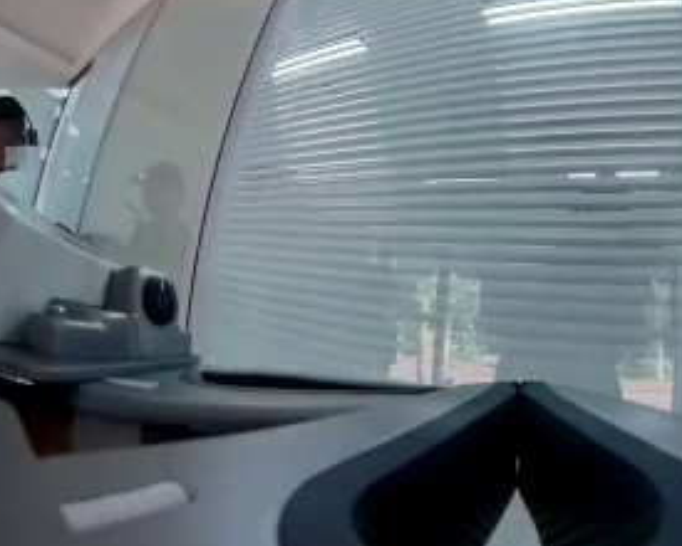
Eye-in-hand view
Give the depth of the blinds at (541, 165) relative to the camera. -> 409 millimeters
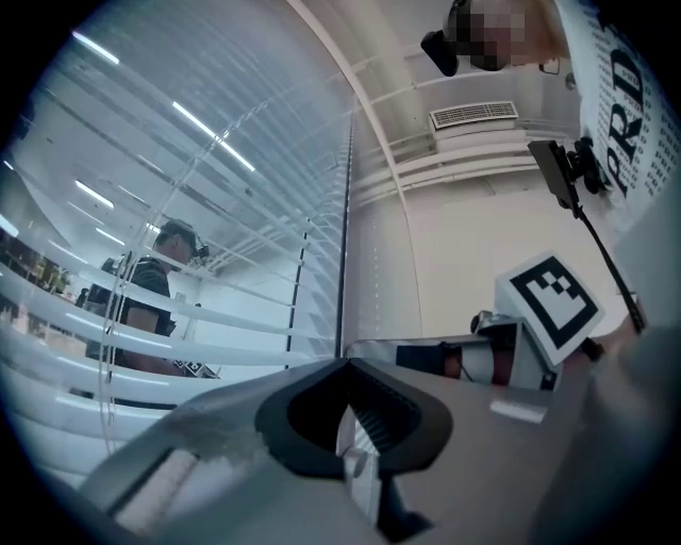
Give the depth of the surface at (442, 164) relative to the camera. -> 1197 millimeters
